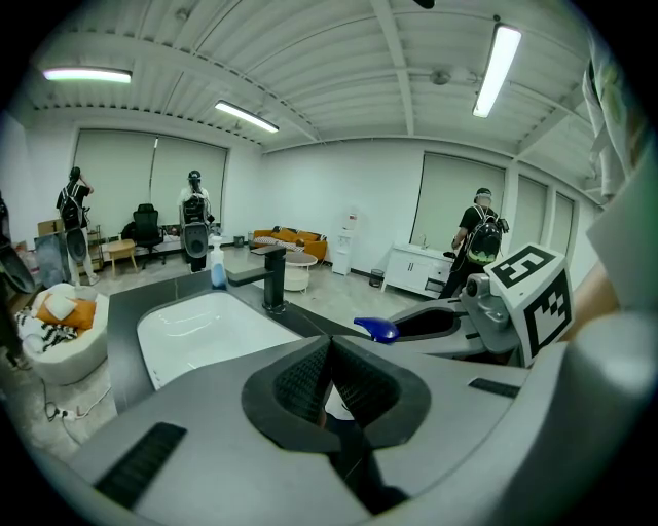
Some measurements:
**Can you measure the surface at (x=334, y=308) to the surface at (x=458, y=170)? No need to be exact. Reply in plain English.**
3.3 m

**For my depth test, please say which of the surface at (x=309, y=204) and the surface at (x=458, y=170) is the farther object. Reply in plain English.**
The surface at (x=309, y=204), it's more distant.

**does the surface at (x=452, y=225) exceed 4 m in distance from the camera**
nope

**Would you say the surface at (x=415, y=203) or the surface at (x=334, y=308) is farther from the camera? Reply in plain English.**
That would be the surface at (x=415, y=203).

